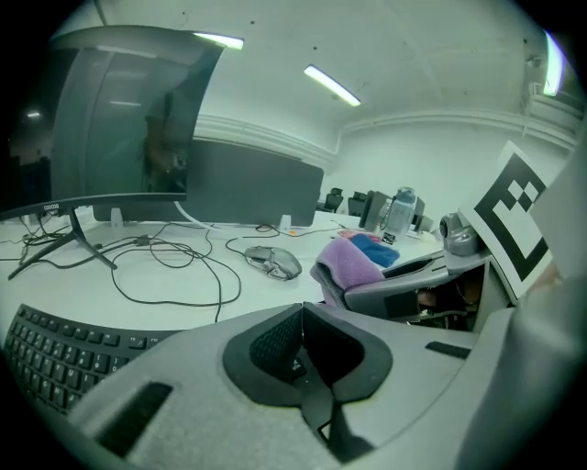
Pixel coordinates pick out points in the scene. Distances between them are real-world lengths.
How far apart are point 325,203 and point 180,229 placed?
9.824ft

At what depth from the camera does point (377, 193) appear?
2.298 ft

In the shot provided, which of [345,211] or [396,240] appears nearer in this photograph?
[396,240]

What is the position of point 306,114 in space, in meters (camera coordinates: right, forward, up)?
(0.177, 2.670, 2.835)

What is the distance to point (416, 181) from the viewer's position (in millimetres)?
2021

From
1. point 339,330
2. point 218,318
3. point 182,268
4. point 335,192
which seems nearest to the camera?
point 339,330

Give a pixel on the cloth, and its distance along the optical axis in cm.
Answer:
(353, 263), 13.5 cm

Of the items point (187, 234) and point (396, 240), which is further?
point (396, 240)

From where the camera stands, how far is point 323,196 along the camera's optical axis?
12.990 feet

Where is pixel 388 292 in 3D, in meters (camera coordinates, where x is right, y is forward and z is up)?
(0.068, 0.091, -0.044)

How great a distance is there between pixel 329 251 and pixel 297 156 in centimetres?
377.1

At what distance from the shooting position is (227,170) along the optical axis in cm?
35.0

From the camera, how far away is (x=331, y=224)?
2.553 ft

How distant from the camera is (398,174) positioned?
2297 millimetres

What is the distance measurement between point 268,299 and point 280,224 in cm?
34.1

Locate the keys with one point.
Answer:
(45, 353)

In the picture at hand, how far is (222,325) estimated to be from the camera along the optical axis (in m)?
0.066

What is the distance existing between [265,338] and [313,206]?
50.7 centimetres

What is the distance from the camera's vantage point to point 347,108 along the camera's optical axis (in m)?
2.570
